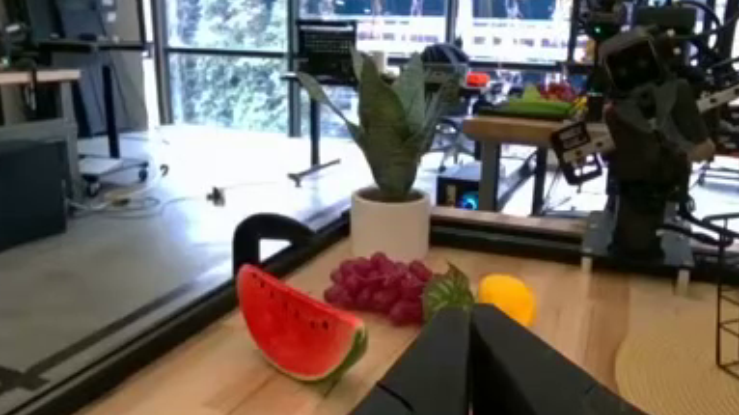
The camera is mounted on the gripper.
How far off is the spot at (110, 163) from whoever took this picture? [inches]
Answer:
189 inches
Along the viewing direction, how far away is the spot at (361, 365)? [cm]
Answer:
50 centimetres
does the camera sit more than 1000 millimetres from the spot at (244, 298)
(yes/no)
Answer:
no
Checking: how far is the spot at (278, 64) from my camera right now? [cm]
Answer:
510 centimetres
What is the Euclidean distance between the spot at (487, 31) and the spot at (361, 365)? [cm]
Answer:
422 centimetres
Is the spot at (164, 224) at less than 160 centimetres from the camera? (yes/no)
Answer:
no
